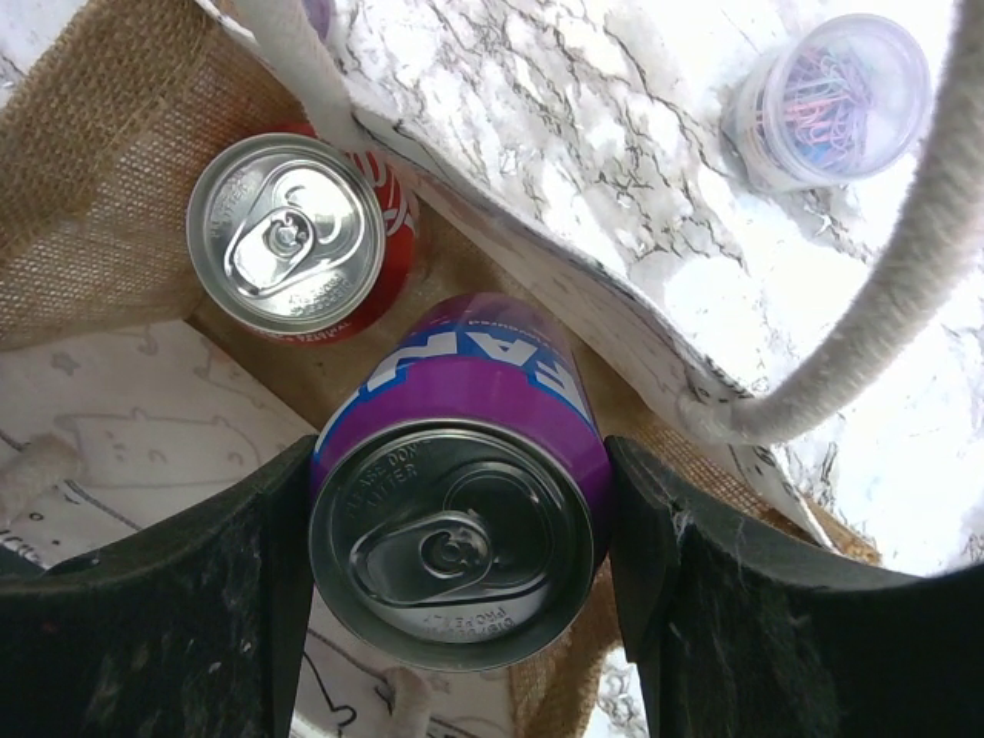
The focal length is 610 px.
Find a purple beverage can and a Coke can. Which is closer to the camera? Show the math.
Purple beverage can: pixel (463, 472), depth ~ 10.5 cm
Coke can: pixel (295, 246), depth ~ 16.4 cm
Depths: 10.5 < 16.4
Closer: purple beverage can
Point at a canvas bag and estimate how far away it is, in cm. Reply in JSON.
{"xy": [111, 137], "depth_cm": 13.4}
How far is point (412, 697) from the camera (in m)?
0.169
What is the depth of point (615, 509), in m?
0.124
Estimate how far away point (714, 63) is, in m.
0.268
